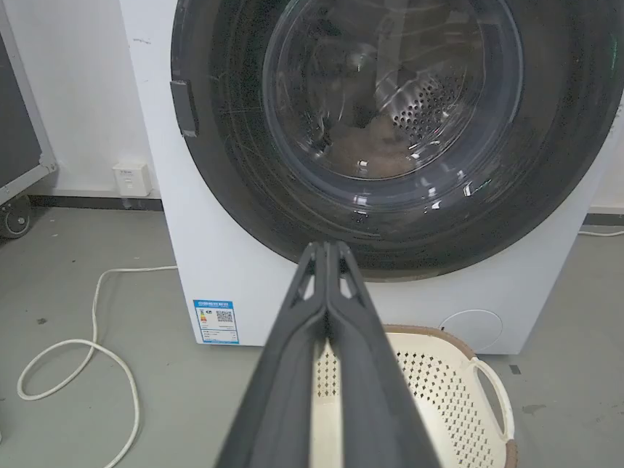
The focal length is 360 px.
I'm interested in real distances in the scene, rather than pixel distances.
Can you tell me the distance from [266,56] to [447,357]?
49.7cm

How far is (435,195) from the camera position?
48.2 centimetres

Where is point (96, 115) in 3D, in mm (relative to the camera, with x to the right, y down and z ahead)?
(-626, -346, 1051)

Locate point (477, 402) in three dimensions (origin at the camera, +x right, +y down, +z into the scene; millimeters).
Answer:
(229, 234, 476)

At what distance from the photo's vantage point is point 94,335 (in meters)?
0.75

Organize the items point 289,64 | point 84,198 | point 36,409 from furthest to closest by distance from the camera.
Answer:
point 84,198
point 36,409
point 289,64

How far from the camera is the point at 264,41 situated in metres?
0.41

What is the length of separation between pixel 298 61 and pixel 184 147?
182 millimetres

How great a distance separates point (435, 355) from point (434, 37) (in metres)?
0.46

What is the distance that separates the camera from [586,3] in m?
0.31

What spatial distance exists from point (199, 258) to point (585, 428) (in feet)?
2.30

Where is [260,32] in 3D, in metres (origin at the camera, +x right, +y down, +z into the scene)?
(-0.057, -0.226, 0.396)

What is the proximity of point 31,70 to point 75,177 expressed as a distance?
326 millimetres

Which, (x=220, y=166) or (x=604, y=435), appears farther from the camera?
(x=604, y=435)

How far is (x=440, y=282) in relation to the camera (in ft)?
1.84

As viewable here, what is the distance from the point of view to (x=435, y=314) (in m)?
0.60

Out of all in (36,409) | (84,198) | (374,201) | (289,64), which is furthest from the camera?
(84,198)

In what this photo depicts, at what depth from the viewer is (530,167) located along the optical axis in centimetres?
40.8

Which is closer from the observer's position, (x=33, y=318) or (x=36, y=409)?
(x=36, y=409)

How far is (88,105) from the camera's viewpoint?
103.6 cm

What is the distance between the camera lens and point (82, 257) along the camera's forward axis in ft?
3.25

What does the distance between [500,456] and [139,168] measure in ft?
3.70

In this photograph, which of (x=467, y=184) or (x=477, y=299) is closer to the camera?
(x=467, y=184)
